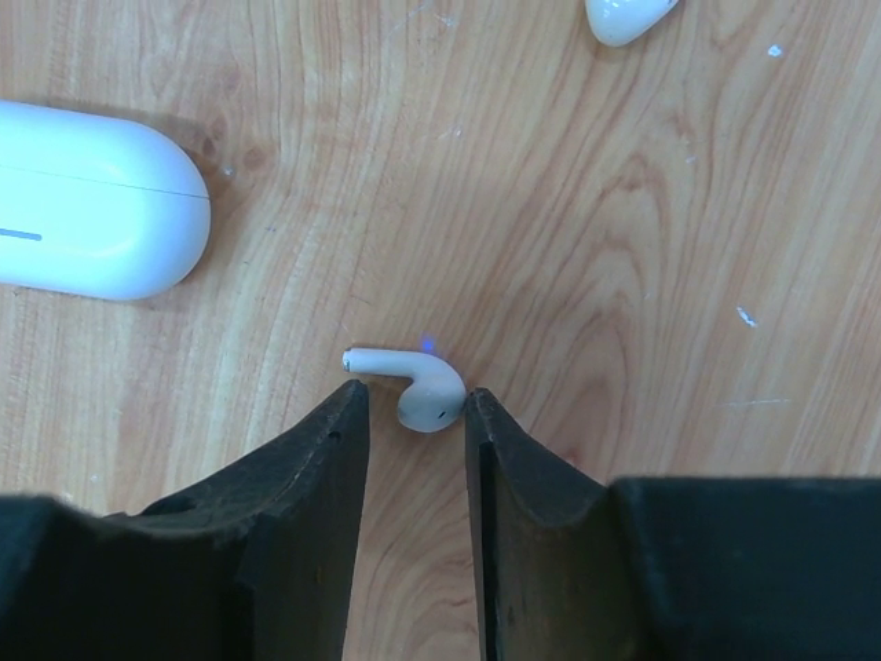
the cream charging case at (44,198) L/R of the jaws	left
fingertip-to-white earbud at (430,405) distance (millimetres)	4
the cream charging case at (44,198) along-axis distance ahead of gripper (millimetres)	16
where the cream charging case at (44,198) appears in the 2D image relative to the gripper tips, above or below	above
